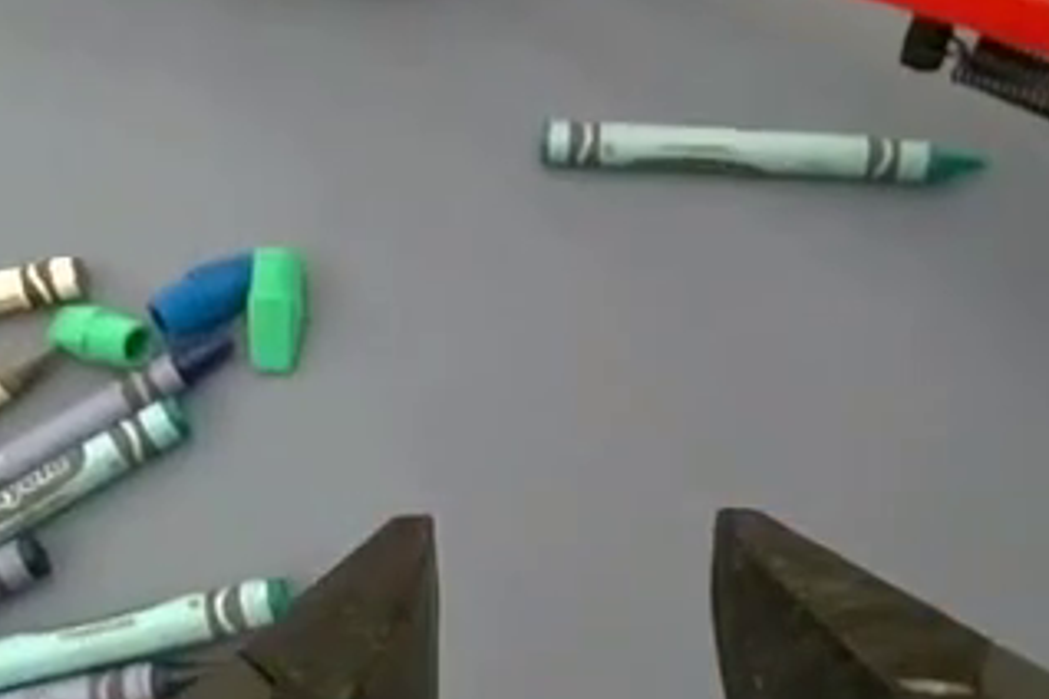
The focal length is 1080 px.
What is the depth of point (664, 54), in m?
0.237
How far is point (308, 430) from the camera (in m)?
0.210
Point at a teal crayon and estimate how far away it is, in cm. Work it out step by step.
Position in the image: (757, 153)
Edge pixels: (539, 143), (984, 164)
Size in pixels = √((984 − 539)² + (164 − 143)²) = 445 px
Actual size ≈ 9.1 cm
Distance from the camera = focal length × actual size ÷ size in pixels = 1080 × 9.1 ÷ 445 = 22.1 cm
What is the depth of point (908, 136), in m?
0.226
